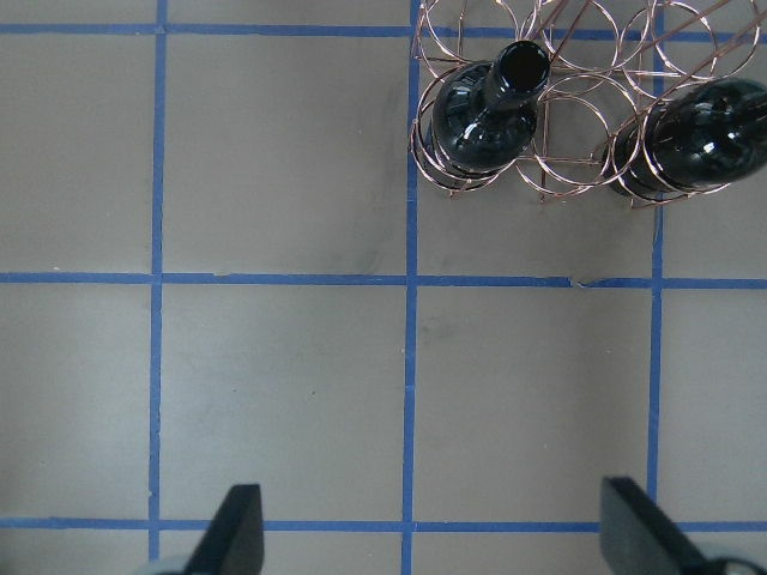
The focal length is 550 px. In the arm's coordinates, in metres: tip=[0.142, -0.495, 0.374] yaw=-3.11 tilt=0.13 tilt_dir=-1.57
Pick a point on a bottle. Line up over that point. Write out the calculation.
Bottle: pixel (704, 137)
Where the gripper would land: (399, 363)
Gap right in the picture: about 0.203 m
Gap up in the picture: about 0.165 m
Picture right, in the arm's axes = (cos(yaw), sin(yaw)) = (cos(-3.11), sin(-3.11)) = (-1.000, -0.032)
Picture up, in the arm's axes = (-sin(yaw), cos(yaw)) = (0.032, -1.000)
Move = gap right * picture right + gap up * picture up = 0.203 * (-1.000, -0.032) + 0.165 * (0.032, -1.000) = (-0.198, -0.171) m
New position = tip + move = (0.142, -0.495) + (-0.198, -0.171) = (-0.056, -0.666) m
Length of the move = sqrt((-0.198)^2 + (-0.171)^2) = 0.262 m
Lined up to begin with (within 0.02 m)? 0.262 >= 0.02, so no
